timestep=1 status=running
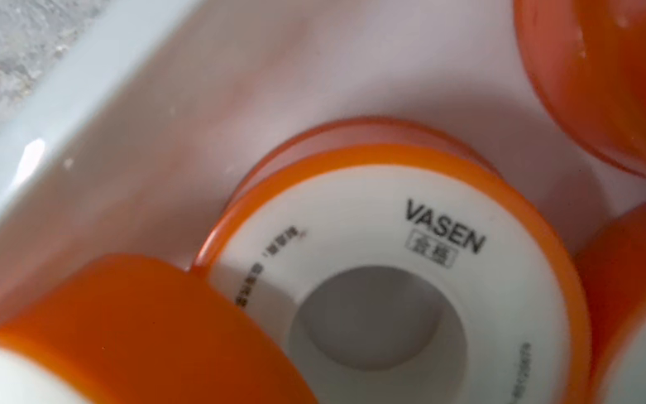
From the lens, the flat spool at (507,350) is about 0.096 m away.
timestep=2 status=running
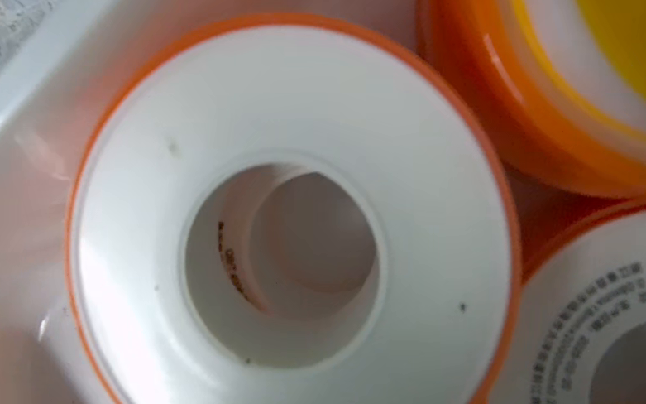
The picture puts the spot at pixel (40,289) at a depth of 0.140 m.
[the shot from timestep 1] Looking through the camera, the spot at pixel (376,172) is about 0.087 m away.
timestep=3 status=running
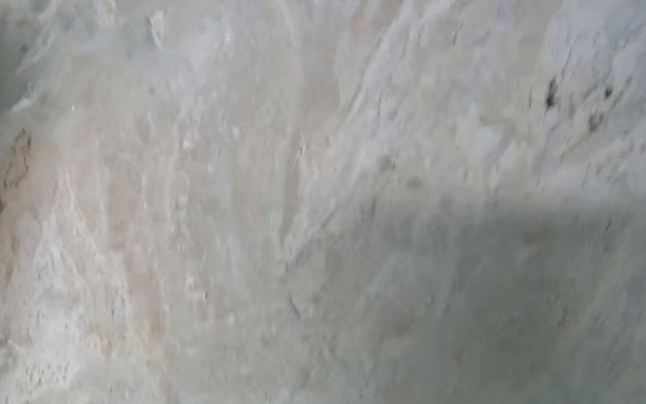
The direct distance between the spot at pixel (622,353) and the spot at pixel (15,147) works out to 0.265 m.
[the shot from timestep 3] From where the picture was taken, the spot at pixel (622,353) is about 0.189 m away.
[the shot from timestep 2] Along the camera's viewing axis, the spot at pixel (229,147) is 0.077 m out.
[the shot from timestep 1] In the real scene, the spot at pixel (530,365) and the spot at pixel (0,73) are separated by 0.112 m, point to point.
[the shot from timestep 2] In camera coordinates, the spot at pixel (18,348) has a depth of 0.144 m.
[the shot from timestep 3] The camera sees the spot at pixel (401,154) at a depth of 0.223 m.
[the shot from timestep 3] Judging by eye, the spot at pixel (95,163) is 0.249 m from the camera.
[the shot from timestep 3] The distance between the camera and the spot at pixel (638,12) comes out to 0.224 m.
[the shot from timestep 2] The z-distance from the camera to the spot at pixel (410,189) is 0.077 m.
